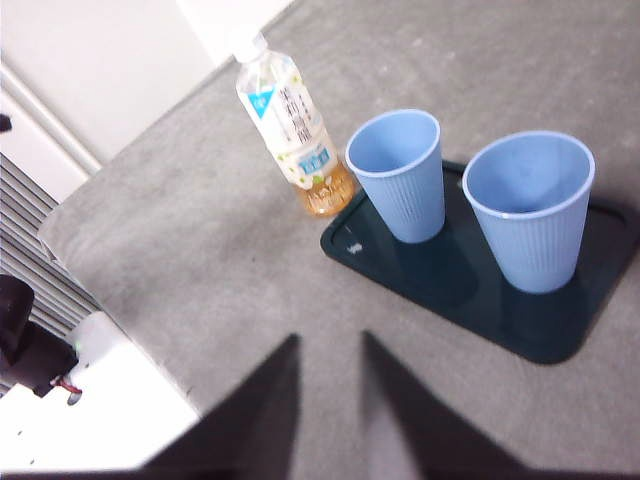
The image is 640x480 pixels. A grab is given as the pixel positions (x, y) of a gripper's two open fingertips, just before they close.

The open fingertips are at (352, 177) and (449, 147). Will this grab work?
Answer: Yes

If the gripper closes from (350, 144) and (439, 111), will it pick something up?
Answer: No

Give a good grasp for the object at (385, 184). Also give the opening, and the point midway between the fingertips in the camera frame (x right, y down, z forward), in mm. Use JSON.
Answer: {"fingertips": [[352, 183], [448, 146]], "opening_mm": 90, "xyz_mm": [64, -66, 404]}

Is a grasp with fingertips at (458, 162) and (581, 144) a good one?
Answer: No

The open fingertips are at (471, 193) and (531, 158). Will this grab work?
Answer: No

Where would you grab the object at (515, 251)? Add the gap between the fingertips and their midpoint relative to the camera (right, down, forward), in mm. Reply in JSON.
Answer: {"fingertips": [[463, 206], [599, 192]], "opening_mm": 90, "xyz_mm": [144, -28, 327]}

